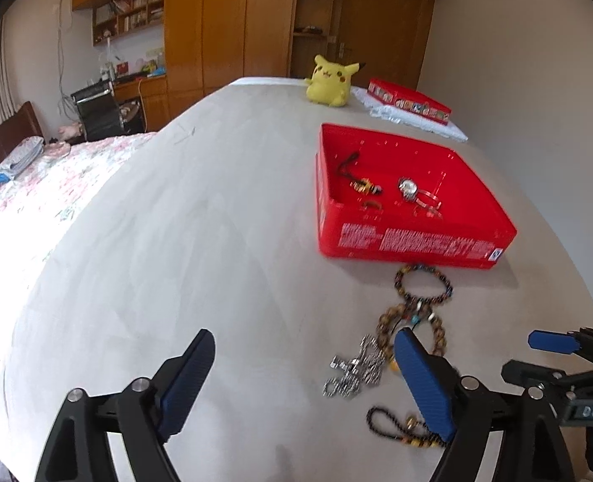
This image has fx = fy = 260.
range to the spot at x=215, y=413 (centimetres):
14.9
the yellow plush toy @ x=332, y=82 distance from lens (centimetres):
63.1
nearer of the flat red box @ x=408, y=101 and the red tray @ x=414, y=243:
red tray
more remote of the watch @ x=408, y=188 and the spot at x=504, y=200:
spot at x=504, y=200
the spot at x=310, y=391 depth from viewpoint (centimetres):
16.9
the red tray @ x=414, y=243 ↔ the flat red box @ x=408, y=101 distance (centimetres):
66.1
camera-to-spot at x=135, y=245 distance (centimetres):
26.2
